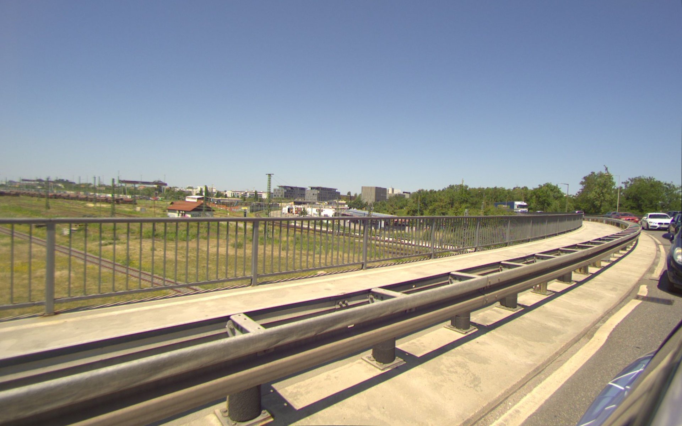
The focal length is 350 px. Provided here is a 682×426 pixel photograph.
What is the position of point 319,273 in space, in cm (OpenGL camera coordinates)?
(-209, -762, -4297)

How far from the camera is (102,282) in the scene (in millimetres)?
36052

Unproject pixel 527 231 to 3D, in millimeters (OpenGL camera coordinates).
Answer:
(6976, -795, -12894)

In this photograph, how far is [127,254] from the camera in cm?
4765

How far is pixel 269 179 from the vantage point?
73.9 meters

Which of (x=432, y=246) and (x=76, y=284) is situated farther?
(x=76, y=284)

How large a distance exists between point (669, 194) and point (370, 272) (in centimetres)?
6148

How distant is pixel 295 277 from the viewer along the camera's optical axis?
42624 millimetres

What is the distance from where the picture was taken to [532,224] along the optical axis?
1330cm

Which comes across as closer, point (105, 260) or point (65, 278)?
point (65, 278)

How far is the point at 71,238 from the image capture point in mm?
63781

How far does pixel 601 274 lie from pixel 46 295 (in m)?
39.6

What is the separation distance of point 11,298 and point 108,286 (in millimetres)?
7039

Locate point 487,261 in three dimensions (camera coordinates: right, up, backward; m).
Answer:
(3.51, -1.18, -8.20)

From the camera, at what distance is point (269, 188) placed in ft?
243

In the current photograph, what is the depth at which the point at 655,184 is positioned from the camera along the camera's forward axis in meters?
68.9

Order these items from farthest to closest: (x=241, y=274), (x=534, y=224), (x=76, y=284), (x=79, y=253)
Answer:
(x=79, y=253) → (x=241, y=274) → (x=76, y=284) → (x=534, y=224)

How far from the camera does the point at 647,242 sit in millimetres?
15320

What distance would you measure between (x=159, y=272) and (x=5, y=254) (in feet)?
85.0

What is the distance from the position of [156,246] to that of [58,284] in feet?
91.5

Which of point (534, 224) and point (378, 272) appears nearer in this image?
point (534, 224)

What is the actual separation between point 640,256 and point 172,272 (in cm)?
4411

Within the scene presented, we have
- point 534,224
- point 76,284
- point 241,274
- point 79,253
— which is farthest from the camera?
point 79,253
